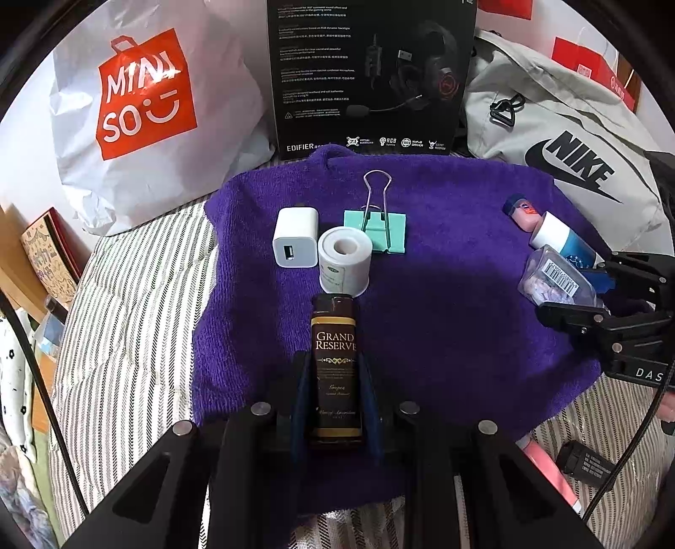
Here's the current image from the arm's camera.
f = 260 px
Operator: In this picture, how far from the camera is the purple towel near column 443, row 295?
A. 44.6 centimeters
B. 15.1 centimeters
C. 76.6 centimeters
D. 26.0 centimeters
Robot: B
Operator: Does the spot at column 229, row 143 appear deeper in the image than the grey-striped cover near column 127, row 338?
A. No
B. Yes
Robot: B
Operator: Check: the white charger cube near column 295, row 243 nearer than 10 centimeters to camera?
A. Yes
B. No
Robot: B
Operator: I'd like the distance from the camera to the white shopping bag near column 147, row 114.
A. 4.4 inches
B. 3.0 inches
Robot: A
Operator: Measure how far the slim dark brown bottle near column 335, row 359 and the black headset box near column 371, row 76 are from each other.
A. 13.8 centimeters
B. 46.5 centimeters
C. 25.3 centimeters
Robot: C
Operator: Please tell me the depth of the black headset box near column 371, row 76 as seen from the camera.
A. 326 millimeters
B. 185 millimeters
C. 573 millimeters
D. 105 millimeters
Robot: B
